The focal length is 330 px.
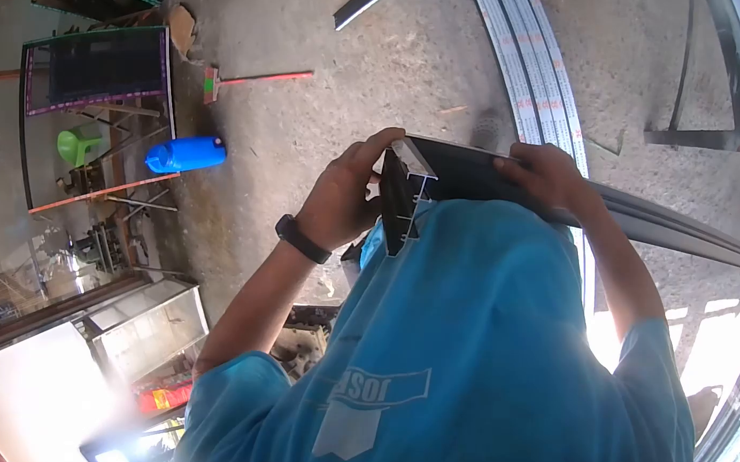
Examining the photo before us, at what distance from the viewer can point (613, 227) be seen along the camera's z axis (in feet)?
1.079

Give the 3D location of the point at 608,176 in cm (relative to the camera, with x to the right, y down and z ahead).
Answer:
(101.0, -21.4, 110.5)

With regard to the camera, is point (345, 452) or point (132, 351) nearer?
point (345, 452)

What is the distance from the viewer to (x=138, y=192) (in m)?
2.299

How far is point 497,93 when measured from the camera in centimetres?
116.0

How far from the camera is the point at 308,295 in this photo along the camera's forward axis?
1832 millimetres

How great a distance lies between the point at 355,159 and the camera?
14.12 inches

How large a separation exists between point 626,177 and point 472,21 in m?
0.917

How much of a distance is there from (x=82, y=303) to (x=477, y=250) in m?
2.951

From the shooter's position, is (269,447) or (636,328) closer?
(269,447)

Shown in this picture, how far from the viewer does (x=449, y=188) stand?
4.655ft

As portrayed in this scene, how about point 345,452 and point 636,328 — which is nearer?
point 345,452

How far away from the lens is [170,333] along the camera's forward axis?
217.0 centimetres

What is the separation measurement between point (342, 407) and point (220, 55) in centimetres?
211.8

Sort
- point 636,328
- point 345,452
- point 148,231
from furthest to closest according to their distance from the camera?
point 148,231
point 636,328
point 345,452

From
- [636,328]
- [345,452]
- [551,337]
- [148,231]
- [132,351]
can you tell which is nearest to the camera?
[345,452]

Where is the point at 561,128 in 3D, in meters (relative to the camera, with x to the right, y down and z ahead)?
(0.728, -0.373, 1.042)

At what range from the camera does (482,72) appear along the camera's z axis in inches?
46.30

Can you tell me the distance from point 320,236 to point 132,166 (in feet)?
9.398

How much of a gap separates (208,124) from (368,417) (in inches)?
82.49

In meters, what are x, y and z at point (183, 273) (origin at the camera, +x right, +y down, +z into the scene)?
(-1.517, 0.365, 2.368)

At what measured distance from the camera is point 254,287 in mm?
360

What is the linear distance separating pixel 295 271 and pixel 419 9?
136.9cm
